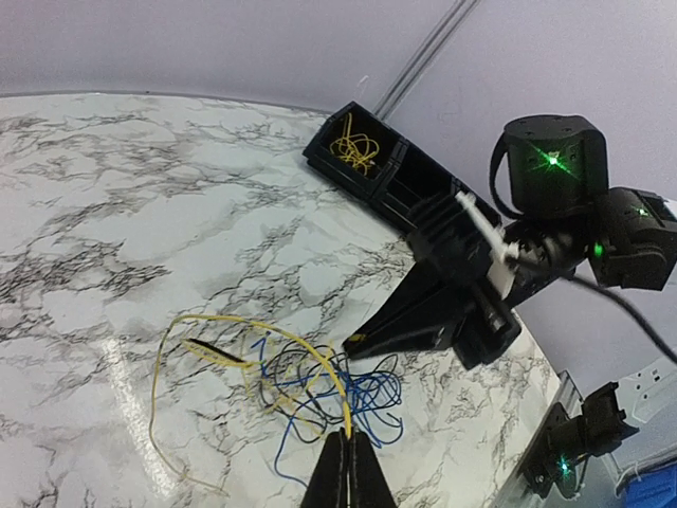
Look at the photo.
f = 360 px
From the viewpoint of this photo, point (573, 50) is 50.5 cm away.
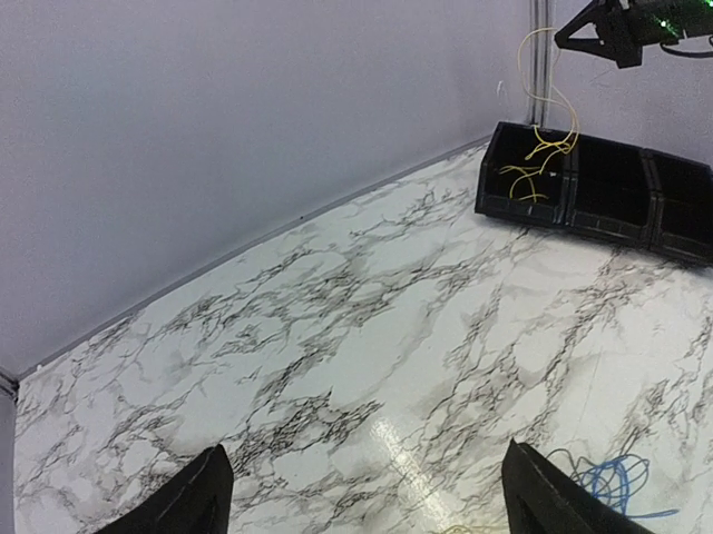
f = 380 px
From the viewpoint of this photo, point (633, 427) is 27.7 cm away.
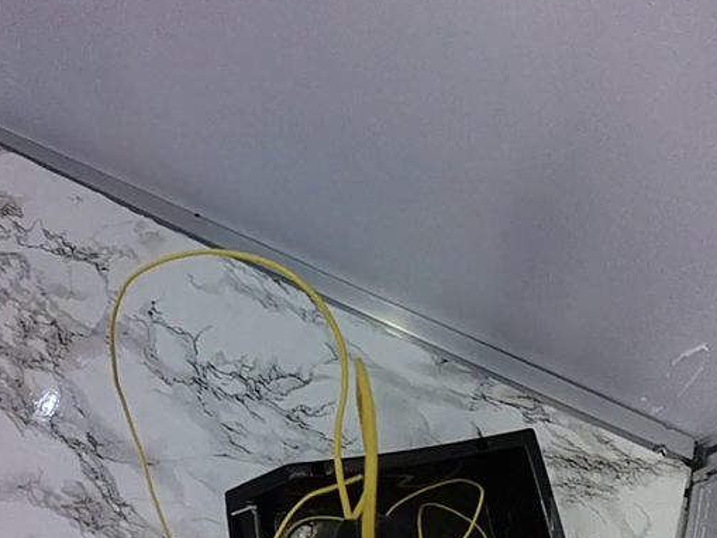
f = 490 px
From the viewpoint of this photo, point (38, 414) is 30.2 cm away.
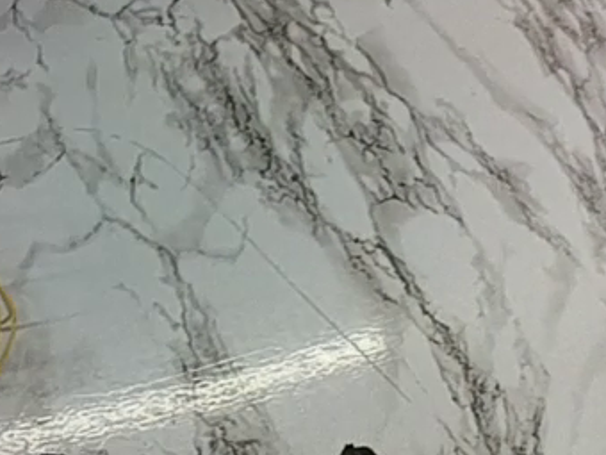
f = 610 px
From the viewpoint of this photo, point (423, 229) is 32.5 cm away.
